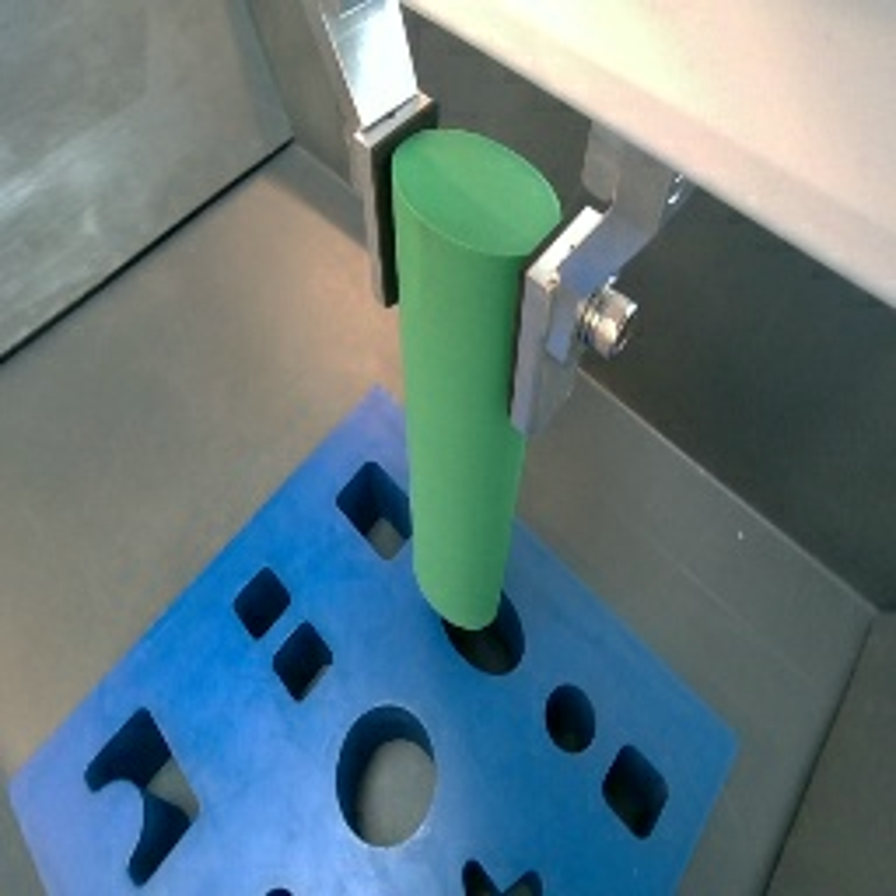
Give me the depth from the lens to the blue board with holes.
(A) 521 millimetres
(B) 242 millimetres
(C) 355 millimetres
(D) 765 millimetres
(B) 242 millimetres
